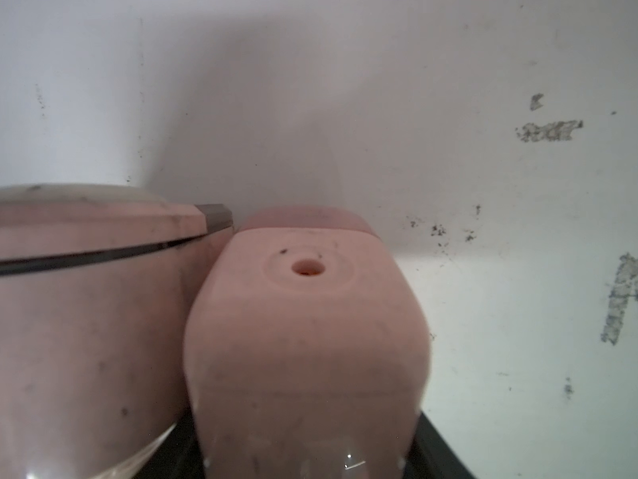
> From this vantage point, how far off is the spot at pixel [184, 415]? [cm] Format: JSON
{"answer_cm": 6.8}
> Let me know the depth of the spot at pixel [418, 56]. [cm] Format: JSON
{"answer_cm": 13.3}
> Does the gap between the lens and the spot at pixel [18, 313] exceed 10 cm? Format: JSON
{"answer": false}
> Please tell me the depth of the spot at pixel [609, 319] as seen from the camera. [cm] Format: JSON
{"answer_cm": 15.2}
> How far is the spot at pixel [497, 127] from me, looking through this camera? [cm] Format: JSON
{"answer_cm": 13.8}
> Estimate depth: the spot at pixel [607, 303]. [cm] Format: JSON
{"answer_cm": 15.1}
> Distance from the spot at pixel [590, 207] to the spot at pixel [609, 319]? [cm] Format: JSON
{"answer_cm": 5.8}
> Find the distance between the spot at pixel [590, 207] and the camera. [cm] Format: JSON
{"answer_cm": 14.5}
